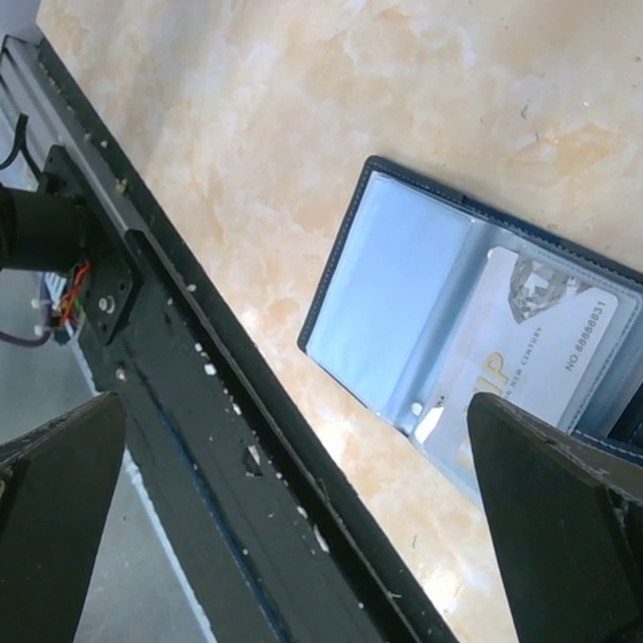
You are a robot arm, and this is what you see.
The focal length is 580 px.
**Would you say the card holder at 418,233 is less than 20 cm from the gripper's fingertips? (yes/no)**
yes

